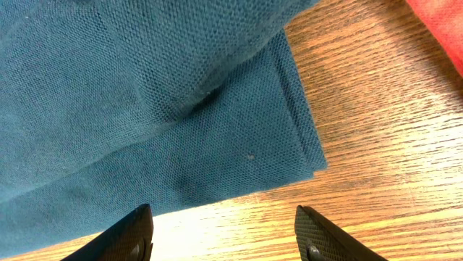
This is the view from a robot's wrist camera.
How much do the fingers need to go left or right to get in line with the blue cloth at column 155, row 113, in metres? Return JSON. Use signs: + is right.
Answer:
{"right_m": -0.024}
